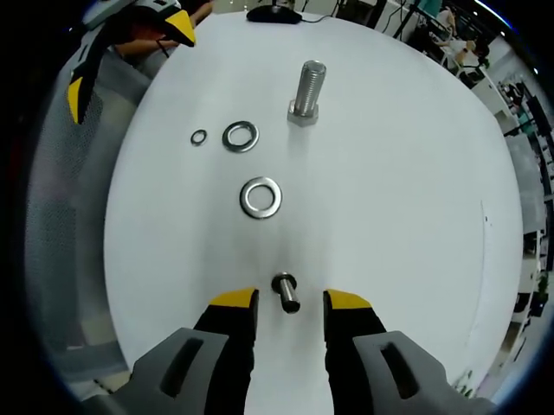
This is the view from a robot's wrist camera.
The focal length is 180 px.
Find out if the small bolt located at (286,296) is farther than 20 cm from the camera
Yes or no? No
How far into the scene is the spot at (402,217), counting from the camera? ~16.3 cm
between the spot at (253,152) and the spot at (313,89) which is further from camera The spot at (253,152)
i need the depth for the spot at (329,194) ~16.0 cm
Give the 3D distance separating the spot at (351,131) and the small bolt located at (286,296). ~17.0 cm
